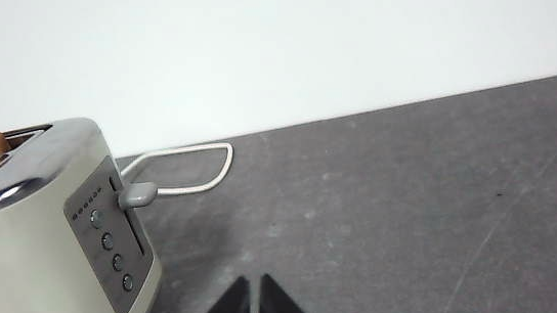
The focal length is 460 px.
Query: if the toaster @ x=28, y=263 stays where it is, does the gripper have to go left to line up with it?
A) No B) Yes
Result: B) Yes
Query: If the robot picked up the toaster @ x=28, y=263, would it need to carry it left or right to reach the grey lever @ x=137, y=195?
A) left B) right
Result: B) right
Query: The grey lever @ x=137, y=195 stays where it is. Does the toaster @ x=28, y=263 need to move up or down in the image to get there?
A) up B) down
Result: A) up
